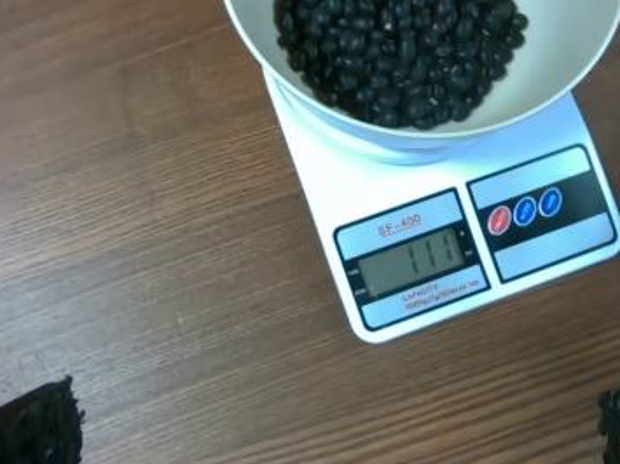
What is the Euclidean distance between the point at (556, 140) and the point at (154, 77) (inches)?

8.9in

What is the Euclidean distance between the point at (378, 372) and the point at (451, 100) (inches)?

5.7in

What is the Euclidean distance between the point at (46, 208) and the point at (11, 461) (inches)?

10.4in

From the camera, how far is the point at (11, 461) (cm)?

8.2cm

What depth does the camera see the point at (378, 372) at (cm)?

29.8cm

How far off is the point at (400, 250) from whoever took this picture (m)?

0.287m

